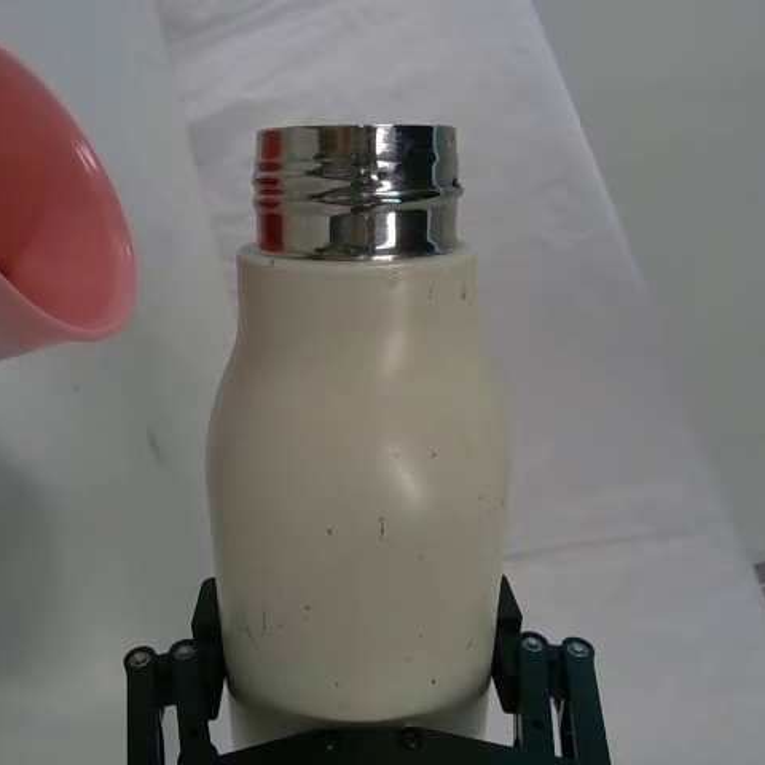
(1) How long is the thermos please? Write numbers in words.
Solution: Five inches.
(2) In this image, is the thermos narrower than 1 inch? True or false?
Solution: False.
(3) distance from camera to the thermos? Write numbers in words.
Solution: Four inches.
